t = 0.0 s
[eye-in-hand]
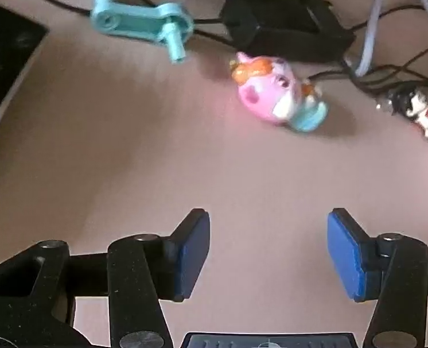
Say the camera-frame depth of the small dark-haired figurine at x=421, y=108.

36.7 cm.

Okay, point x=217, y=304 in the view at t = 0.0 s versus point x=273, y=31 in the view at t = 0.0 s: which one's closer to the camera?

Point x=217, y=304 in the view at t = 0.0 s.

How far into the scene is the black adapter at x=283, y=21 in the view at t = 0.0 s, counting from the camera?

31.4 cm.

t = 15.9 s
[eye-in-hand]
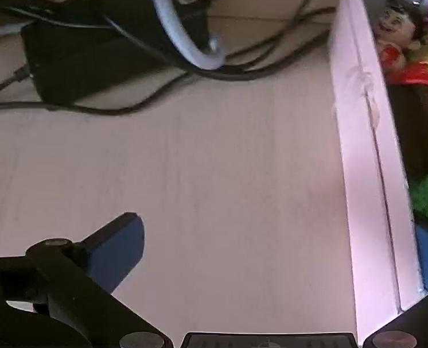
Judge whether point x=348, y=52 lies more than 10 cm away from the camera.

Yes.

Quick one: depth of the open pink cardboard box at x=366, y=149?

18.0 cm.

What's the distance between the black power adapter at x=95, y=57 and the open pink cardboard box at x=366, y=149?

15.5 cm.

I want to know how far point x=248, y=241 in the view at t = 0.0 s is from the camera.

22.6 cm.

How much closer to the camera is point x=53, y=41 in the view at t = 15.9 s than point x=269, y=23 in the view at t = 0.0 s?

7.3 cm.

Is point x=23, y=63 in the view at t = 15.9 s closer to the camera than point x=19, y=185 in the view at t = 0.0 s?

No.

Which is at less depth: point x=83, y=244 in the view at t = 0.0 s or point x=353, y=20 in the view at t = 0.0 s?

Point x=83, y=244 in the view at t = 0.0 s.

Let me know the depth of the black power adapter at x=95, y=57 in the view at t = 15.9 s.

23.2 cm.

